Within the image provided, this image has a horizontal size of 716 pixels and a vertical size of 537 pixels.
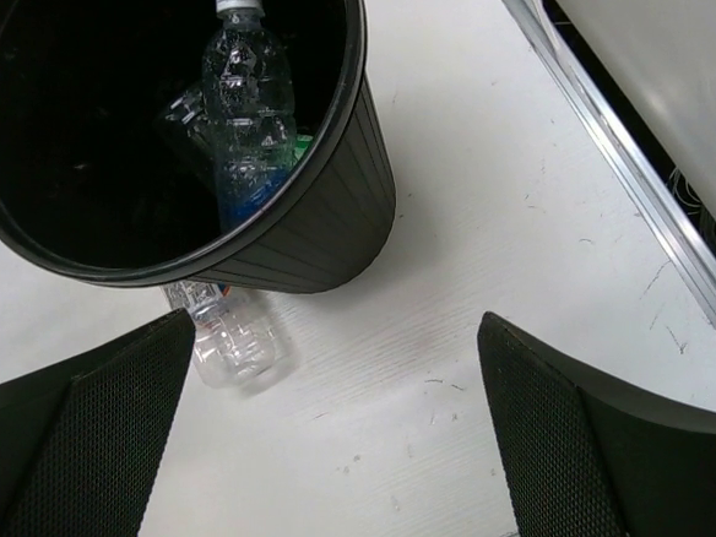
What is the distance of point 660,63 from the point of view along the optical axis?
15.95 inches

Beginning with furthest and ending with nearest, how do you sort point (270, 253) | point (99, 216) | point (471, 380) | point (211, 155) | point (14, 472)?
point (471, 380), point (211, 155), point (99, 216), point (270, 253), point (14, 472)

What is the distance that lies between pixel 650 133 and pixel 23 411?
51.8 centimetres

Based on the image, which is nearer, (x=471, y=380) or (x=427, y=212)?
(x=471, y=380)

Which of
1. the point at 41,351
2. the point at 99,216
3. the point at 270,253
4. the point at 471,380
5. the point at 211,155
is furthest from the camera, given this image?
the point at 41,351

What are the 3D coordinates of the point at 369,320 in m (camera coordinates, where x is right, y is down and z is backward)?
(0.011, 0.050, -0.467)

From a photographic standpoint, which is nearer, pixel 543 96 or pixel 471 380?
pixel 471 380

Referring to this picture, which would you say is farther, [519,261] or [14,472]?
[519,261]

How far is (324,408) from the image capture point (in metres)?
0.462

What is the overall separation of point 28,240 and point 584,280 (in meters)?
0.418

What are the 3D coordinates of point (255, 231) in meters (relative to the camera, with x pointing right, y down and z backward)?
(-0.046, -0.017, -0.218)

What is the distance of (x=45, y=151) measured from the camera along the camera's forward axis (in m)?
0.312

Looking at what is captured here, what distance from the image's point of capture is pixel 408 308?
0.461 m

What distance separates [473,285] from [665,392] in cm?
18.0

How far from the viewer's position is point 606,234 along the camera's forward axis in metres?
0.431

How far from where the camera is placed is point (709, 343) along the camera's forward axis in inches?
15.62

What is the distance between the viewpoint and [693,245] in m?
0.416

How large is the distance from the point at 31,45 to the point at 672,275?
514mm

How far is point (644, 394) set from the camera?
8.4 centimetres

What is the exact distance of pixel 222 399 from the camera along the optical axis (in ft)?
1.599

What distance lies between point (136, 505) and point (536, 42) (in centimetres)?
52.4

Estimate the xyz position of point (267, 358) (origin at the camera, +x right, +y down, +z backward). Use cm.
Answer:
(-9.1, 9.1, -48.4)

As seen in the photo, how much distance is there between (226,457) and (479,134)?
40.9cm
